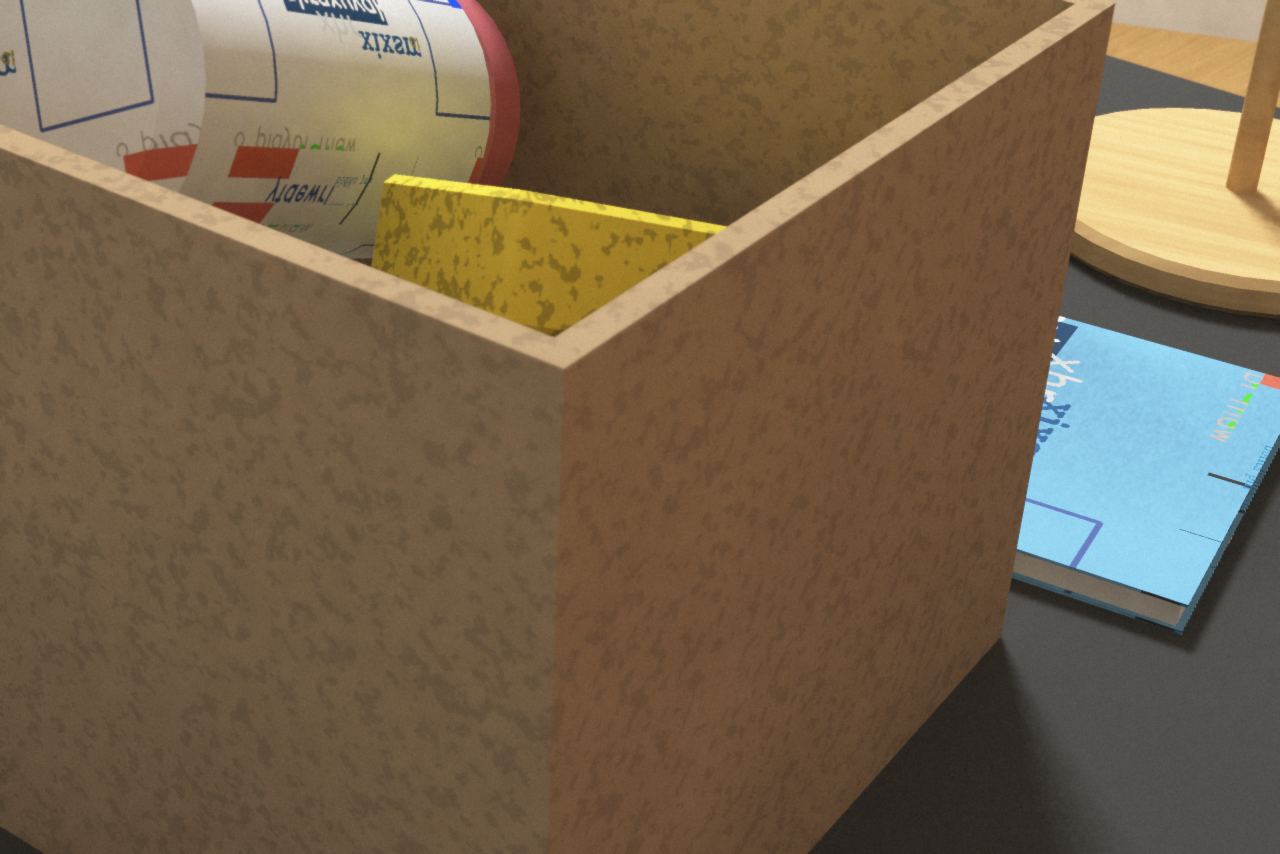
the jar at (268,100) to pixel (455,130) straight line (inches): 2.7
depth order pixel (810,88) vs the jar at (268,100) - farther: pixel (810,88)
distance from camera to pixel (12,427) (inches): 14.7
pixel (455,130) depth value (inches): 18.3
pixel (786,25) depth estimate (inches): 18.6
farthest of pixel (345,659) and pixel (849,27): pixel (849,27)
